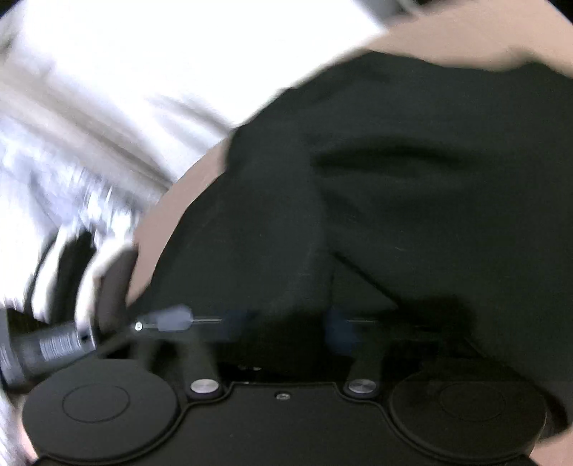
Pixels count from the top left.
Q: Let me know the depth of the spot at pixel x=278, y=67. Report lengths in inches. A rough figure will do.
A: approximately 22in
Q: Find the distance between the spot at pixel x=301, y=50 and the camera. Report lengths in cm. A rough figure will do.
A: approximately 52cm
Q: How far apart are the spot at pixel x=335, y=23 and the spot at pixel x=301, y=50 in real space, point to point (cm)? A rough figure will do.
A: approximately 11cm
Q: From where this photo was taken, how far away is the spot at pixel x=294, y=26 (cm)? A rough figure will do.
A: approximately 48cm
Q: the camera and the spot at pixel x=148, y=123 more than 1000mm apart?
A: no
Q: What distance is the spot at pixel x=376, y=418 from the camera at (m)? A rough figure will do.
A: approximately 0.05m
